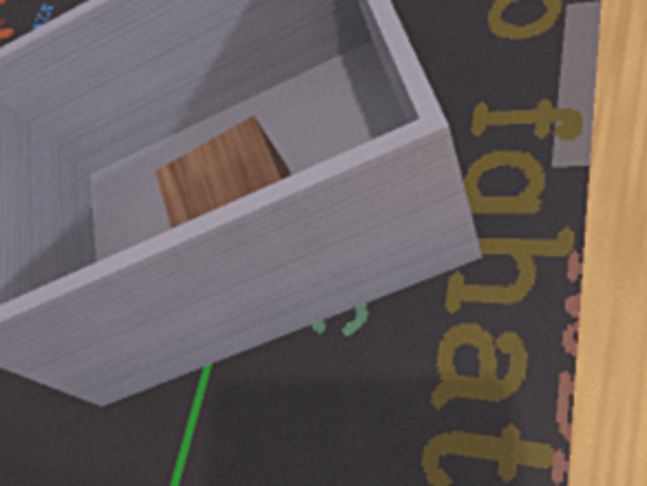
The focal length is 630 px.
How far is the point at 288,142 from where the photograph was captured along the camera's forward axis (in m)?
0.199

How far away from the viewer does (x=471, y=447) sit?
140mm

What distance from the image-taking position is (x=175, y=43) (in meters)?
0.191

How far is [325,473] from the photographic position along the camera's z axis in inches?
5.83
